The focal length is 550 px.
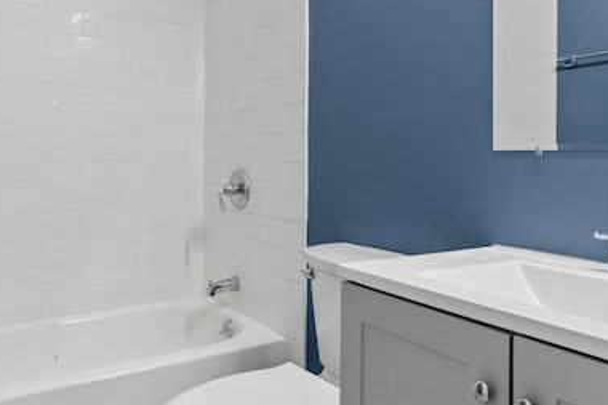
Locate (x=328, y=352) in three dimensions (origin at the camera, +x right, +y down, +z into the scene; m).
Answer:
(0.07, 0.45, 1.68)

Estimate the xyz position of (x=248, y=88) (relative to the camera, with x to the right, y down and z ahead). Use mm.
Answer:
(-248, -506, 2394)

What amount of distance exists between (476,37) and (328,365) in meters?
1.04

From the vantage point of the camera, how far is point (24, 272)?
2.32 meters

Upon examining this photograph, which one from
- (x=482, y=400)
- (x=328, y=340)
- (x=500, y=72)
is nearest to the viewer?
(x=482, y=400)

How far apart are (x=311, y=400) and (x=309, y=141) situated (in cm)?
92

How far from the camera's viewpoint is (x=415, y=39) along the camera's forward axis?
1625 millimetres

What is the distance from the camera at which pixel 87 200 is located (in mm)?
2462

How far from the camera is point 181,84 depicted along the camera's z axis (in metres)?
2.69

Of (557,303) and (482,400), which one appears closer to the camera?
(482,400)

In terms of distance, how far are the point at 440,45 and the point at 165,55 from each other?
156 cm

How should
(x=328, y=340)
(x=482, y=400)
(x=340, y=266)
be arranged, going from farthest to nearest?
(x=328, y=340)
(x=340, y=266)
(x=482, y=400)

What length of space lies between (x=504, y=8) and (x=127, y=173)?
1824 mm

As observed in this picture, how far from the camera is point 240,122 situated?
246 cm

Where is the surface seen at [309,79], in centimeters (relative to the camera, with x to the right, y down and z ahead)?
(2, -46, 204)

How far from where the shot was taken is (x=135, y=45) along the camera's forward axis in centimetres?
256

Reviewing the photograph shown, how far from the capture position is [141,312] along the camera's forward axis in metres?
2.54

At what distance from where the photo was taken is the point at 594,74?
47.9 inches

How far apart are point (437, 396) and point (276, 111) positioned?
4.97 feet

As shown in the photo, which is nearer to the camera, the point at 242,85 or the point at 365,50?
the point at 365,50

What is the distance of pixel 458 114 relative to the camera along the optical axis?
1509 mm

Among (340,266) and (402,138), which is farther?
(402,138)

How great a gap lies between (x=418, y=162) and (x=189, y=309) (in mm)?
1478
